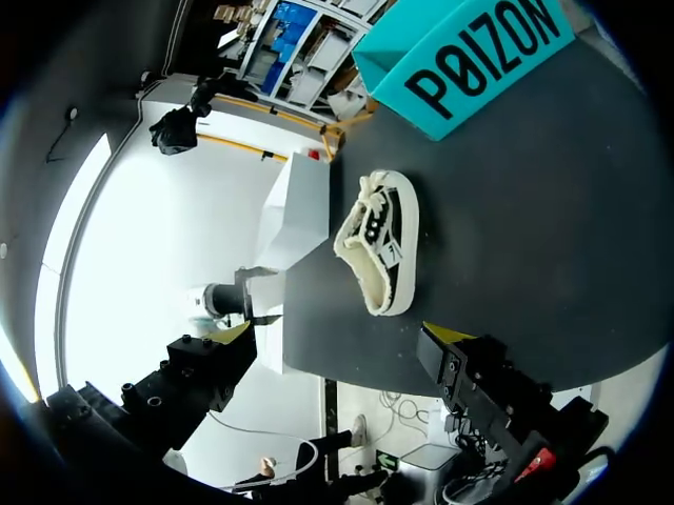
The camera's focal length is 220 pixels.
In the comparison between the point at 242,177 and the shoe near 381,241, the closer to the camera is the shoe near 381,241.
The scene depth at the point at 309,396 is 5.1 ft.
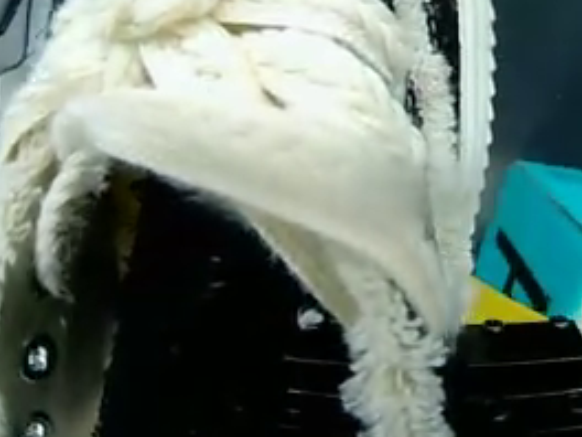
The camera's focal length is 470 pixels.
In the comparison between the point at 510,23 and the point at 501,257, the closer to the camera is the point at 510,23.
The scene depth at the point at 558,78 is 1.0 ft.
